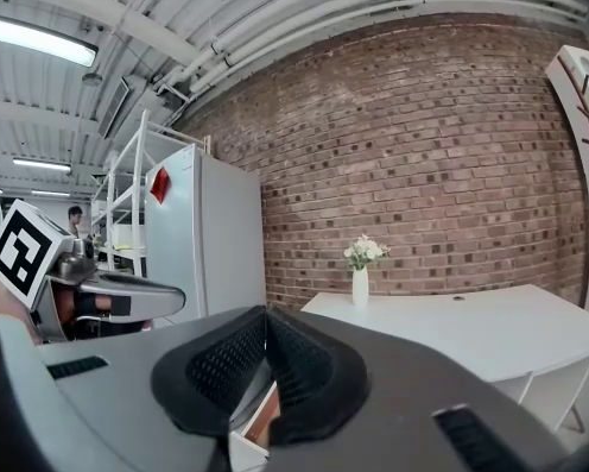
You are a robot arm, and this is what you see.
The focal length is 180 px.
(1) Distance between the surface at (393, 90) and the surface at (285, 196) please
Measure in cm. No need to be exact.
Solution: 94 cm
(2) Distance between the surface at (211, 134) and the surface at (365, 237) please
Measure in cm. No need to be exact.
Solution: 160 cm
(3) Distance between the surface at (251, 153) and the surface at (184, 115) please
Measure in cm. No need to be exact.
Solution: 131 cm
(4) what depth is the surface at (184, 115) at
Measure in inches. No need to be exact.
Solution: 64 in
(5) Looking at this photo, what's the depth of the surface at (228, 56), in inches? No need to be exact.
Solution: 39 in
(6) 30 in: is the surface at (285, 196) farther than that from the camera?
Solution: yes
